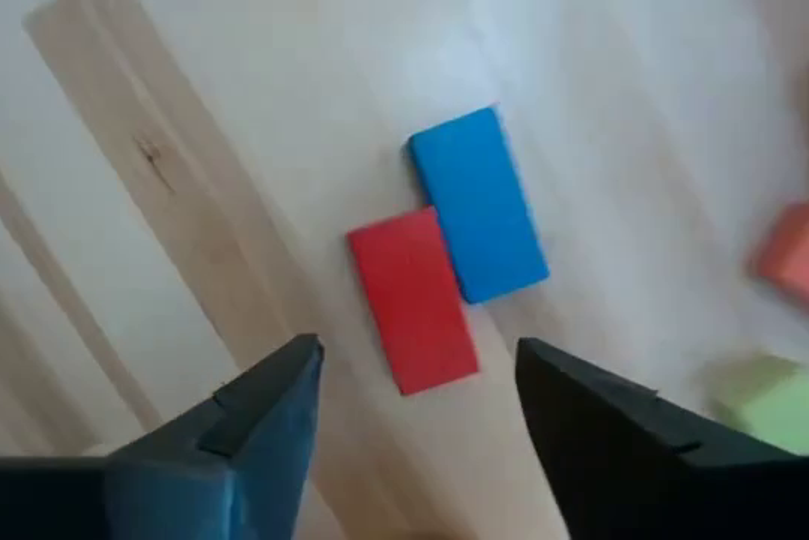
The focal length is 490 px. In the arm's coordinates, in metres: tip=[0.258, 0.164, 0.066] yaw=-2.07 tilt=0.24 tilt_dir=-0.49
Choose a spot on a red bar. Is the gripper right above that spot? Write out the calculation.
Red bar: pixel (411, 300)
Going straight down, the gripper lands at: (406, 308)
Gap right in the image ≈ 0.002 m
Gap up in the image ≈ 0.002 m
Image right, in the arm's axes = (cos(yaw), sin(yaw)) = (cos(-2.07), sin(-2.07)) = (-0.479, -0.878)
Image up, in the arm's axes = (-sin(yaw), cos(yaw)) = (0.878, -0.479)
Move = gap right · image right + gap up · image up = 0.002 · (-0.479, -0.878) + 0.002 · (0.878, -0.479) = (0.001, -0.003) m
Goal = tip + move = (0.258, 0.164) + (0.001, -0.003) = (0.259, 0.161) m
Length of the move = √(0.001² + (-0.003)²) = 0.003 m
Lined up (within 0.02 m)? 0.003 < 0.02, so yes
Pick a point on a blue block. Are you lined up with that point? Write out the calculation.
Blue block: pixel (478, 203)
Going straight down, the gripper lands at: (406, 308)
Gap right in the image ≈ 0.024 m
Gap up in the image ≈ 0.036 m
Image right, in the arm's axes = (cos(yaw), sin(yaw)) = (cos(-2.07), sin(-2.07)) = (-0.479, -0.878)
Image up, in the arm's axes = (-sin(yaw), cos(yaw)) = (0.878, -0.479)
Move = gap right · image right + gap up · image up = 0.024 · (-0.479, -0.878) + 0.036 · (0.878, -0.479) = (0.020, -0.038) m
Goal = tip + move = (0.258, 0.164) + (0.020, -0.038) = (0.278, 0.126) m
Length of the move = √(0.020² + (-0.038)²) = 0.043 m
Lined up (within 0.02 m)? 0.043 ≥ 0.02, so no
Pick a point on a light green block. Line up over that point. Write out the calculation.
Light green block: pixel (776, 404)
Going straight down, the gripper lands at: (406, 308)
Gap right in the image ≈ 0.142 m
Gap up in the image ≈ -0.039 m
Image right, in the arm's axes = (cos(yaw), sin(yaw)) = (cos(-2.07), sin(-2.07)) = (-0.479, -0.878)
Image up, in the arm's axes = (-sin(yaw), cos(yaw)) = (0.878, -0.479)
Move = gap right · image right + gap up · image up = 0.142 · (-0.479, -0.878) + (-0.039) · (0.878, -0.479) = (-0.102, -0.106) m
Goal = tip + move = (0.258, 0.164) + (-0.102, -0.106) = (0.156, 0.058) m
Length of the move = √((-0.102)² + (-0.106)²) = 0.147 m
Lined up before the move (within 0.02 m)? 0.147 ≥ 0.02, so no
